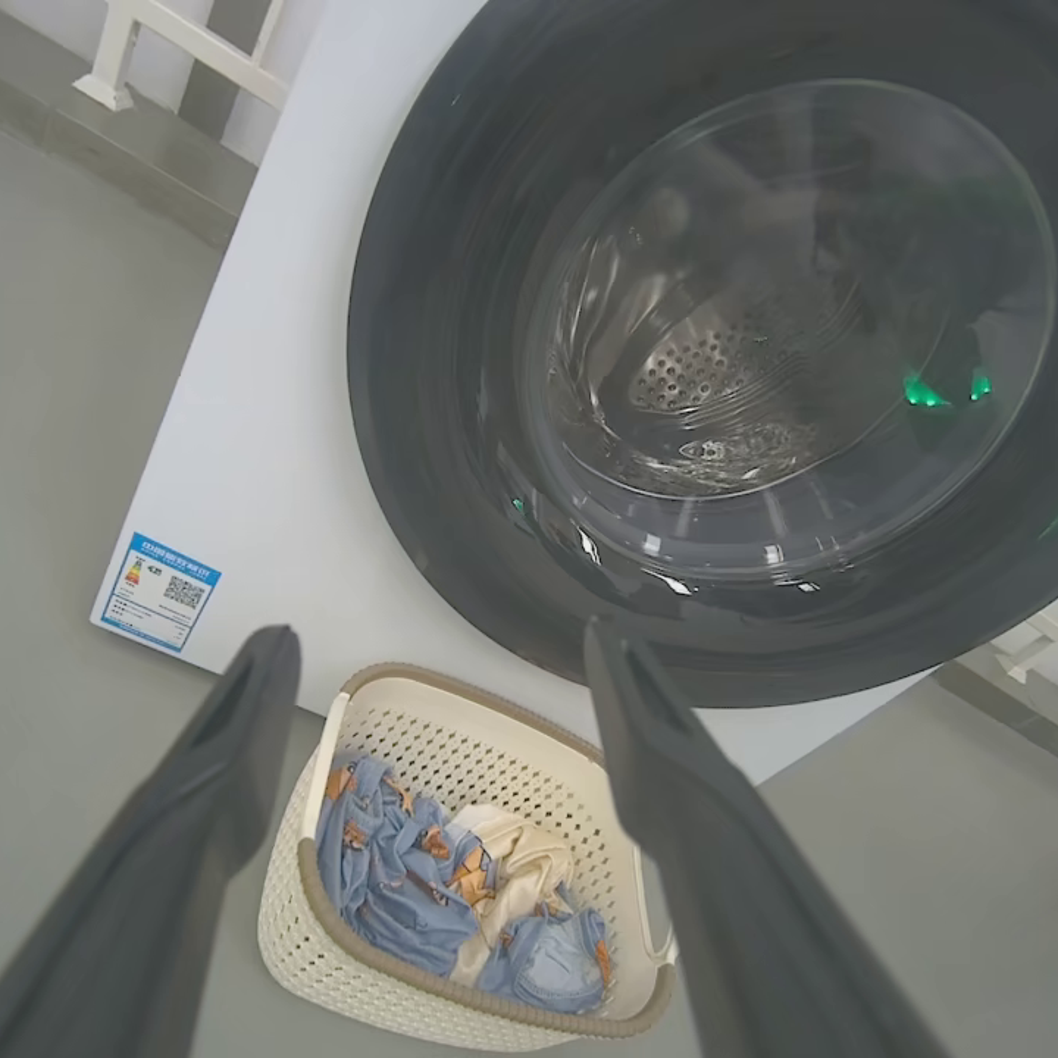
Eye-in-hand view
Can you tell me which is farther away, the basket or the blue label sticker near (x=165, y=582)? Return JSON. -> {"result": "basket"}
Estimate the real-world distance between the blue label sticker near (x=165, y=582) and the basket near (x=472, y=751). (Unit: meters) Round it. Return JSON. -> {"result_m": 0.27}
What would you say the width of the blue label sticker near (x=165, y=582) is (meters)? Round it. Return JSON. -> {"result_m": 0.07}
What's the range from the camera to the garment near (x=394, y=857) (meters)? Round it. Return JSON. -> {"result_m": 0.50}
